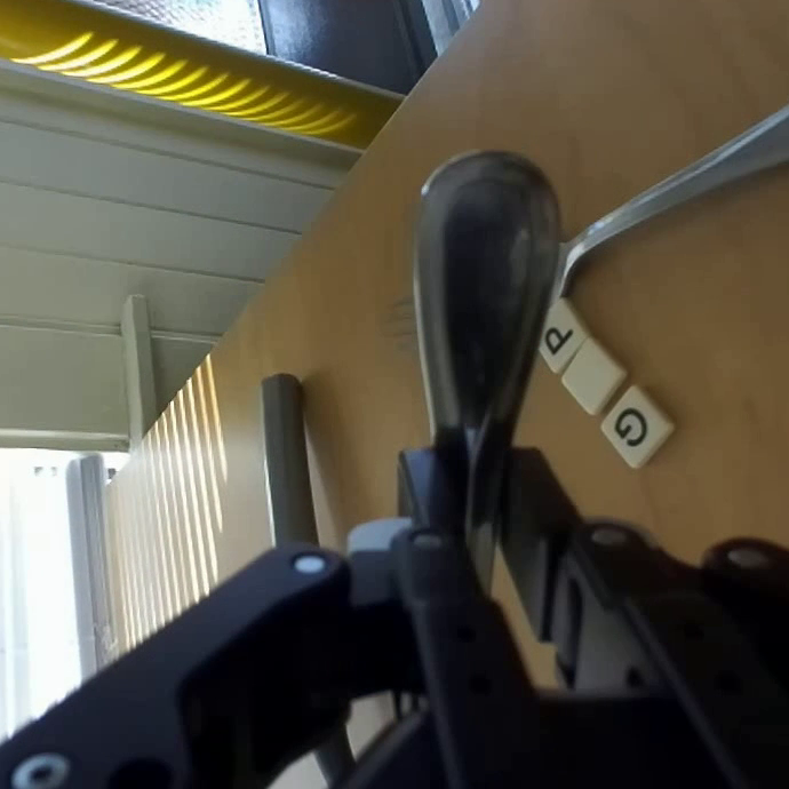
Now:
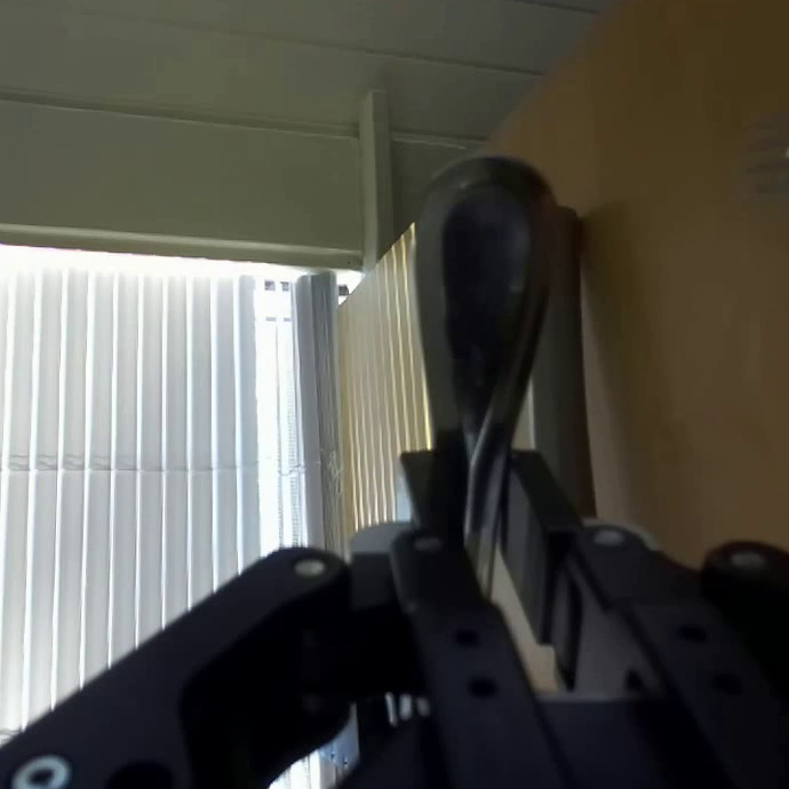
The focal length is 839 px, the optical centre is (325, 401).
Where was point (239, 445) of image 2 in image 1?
[9, 628]
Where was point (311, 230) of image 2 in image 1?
[77, 417]
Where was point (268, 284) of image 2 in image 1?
[37, 469]
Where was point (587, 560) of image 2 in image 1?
on the gripper
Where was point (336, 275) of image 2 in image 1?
[104, 457]
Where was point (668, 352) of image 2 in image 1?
[369, 475]
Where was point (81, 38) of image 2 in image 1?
out of view
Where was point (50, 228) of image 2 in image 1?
out of view
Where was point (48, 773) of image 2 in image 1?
on the gripper
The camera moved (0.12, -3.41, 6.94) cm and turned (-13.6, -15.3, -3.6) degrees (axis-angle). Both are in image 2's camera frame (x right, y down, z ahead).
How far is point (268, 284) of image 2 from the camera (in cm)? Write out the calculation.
In image 1: (37, 469)
Lens distortion: small
Corrected for the turn = (37, 469) rotated by (13.6, 15.3, 3.6) degrees = (273, 259)
Shift in y = 259 - 284 = -25 px
Pixels from centre = 259 - 401 = -142 px
Depth = (focal length × move down - pixels from centre × move ahead) / shift = (839 × (-3.41) - (-142) × 6.94) / (-25) = (-2860.99 - (-985.48)) / (-25) = -1875.51 / (-25) = 75.0 cm
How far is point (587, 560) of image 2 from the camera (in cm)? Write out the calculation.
In image 1: it moves with the camera, so can't triangulate
Depth ≈ 12.5 cm
